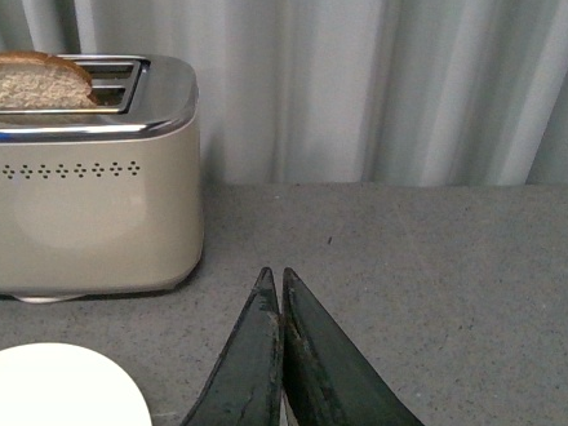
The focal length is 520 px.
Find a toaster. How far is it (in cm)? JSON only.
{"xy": [44, 204], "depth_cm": 40.6}
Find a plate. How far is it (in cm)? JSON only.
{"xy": [56, 405], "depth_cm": 38.1}
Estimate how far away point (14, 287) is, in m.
0.458
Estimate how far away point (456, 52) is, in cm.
55.9
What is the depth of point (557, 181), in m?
0.683
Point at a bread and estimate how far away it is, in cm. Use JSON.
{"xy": [21, 79], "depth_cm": 38.6}
